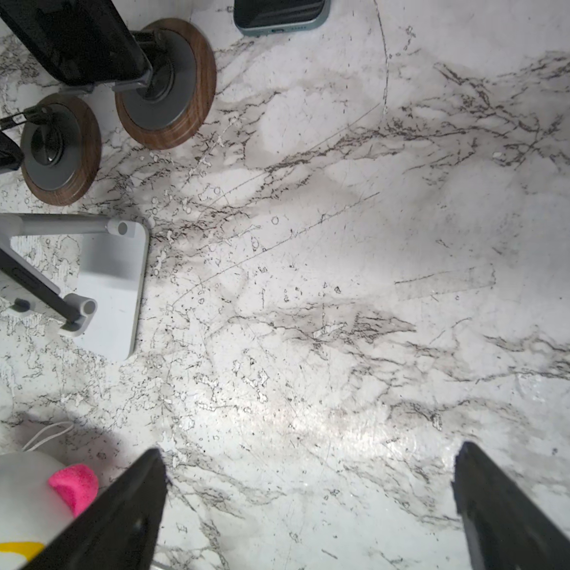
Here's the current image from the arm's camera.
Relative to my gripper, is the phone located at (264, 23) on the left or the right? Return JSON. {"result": "left"}
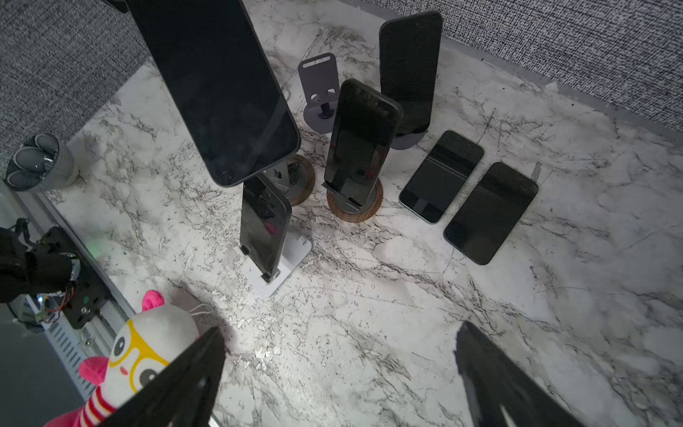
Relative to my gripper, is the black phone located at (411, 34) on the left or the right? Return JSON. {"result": "right"}
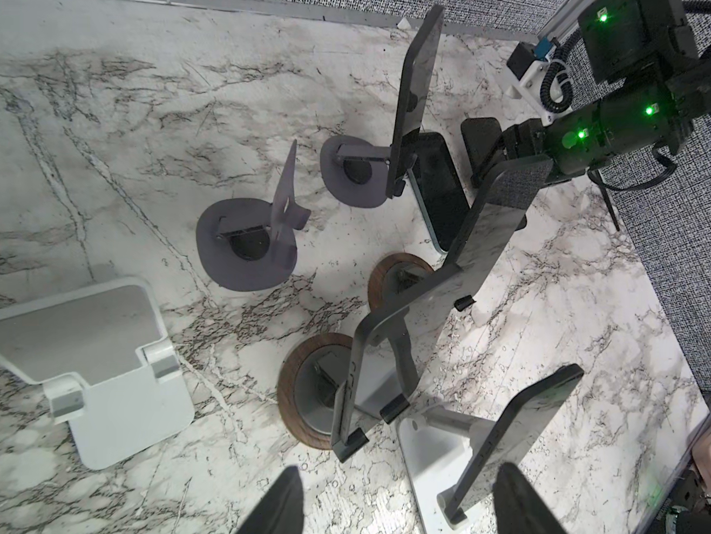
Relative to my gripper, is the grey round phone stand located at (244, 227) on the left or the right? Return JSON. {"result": "left"}
